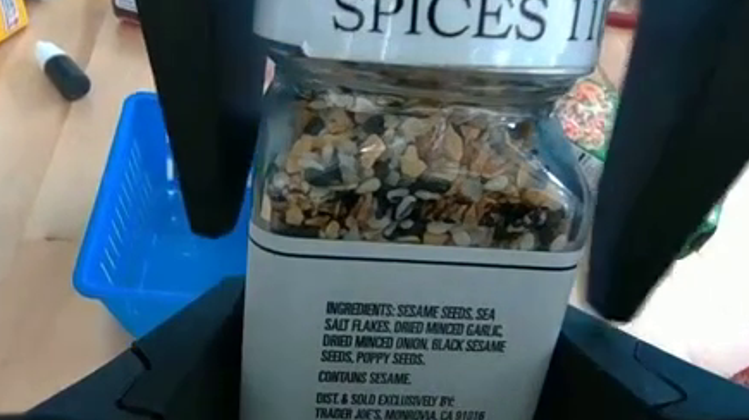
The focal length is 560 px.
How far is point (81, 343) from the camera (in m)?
0.249
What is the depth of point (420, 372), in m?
0.075
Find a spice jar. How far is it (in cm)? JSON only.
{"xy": [426, 28], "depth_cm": 6.1}
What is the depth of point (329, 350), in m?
0.074
